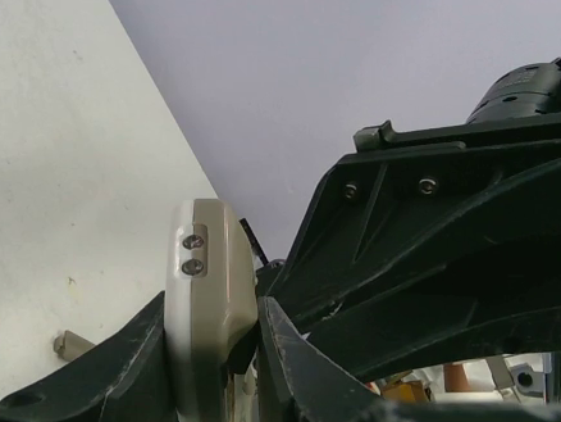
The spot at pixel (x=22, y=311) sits 0.36 m from the camera.
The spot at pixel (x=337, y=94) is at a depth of 0.79 m.
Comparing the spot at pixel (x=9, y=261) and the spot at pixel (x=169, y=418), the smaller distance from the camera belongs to the spot at pixel (x=169, y=418).
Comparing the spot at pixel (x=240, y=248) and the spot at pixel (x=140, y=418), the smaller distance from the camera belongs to the spot at pixel (x=140, y=418).
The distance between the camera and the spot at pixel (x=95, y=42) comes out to 0.66 m.
